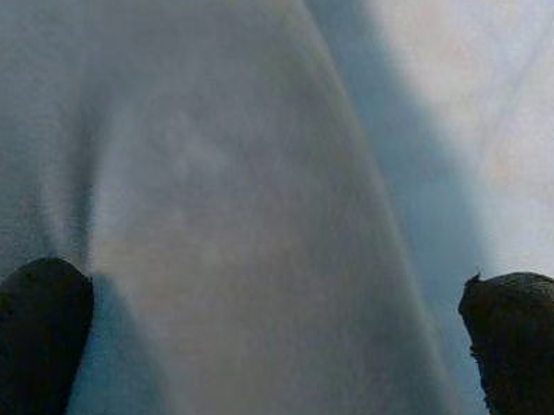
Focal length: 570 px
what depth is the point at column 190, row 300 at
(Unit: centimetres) 10.4
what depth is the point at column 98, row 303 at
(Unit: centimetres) 10.2
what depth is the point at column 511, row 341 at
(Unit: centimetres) 8.9
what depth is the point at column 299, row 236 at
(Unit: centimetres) 11.2
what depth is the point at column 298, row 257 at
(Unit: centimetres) 11.0
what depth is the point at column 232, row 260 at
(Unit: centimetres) 10.7
